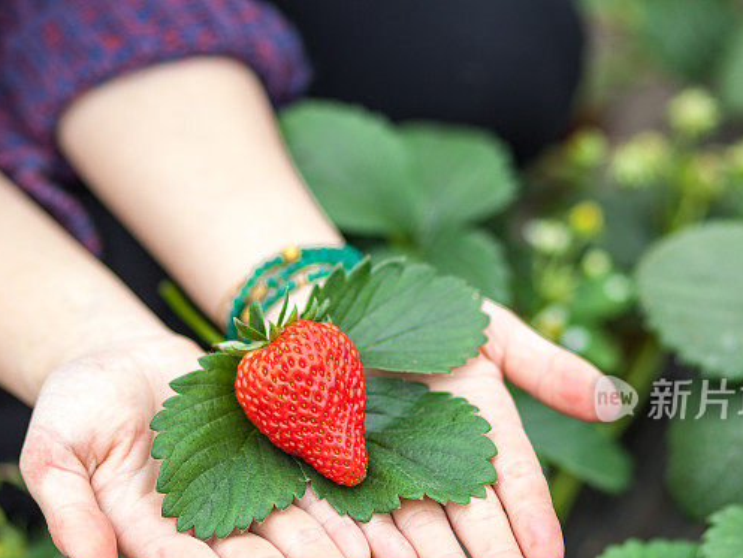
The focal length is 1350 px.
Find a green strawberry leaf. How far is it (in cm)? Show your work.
Location: (396, 413)
Edge pixels: (160, 491), (483, 338)
Apparent size = sqrt((483 - 160)**2 + (491 - 338)**2) = 357 px
True size ~ 11.6 cm
Distance = focal length * true size / apparent size = 1350 * 11.6 / 357 = 43.9 cm
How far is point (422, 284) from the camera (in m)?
0.469
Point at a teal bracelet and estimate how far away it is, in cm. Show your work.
Location: (287, 277)
Edge pixels: (227, 311), (355, 247)
Apparent size = sqrt((355 - 227)**2 + (311 - 247)**2) = 143 px
True size ~ 5.3 cm
Distance = focal length * true size / apparent size = 1350 * 5.3 / 143 = 50.0 cm
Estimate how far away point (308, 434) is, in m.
0.425
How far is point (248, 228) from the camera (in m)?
0.543
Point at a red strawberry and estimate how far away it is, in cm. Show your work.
Location: (307, 394)
Edge pixels: (265, 323), (356, 483)
Apparent size = sqrt((356 - 265)**2 + (483 - 323)**2) = 184 px
True size ~ 5.8 cm
Distance = focal length * true size / apparent size = 1350 * 5.8 / 184 = 42.6 cm
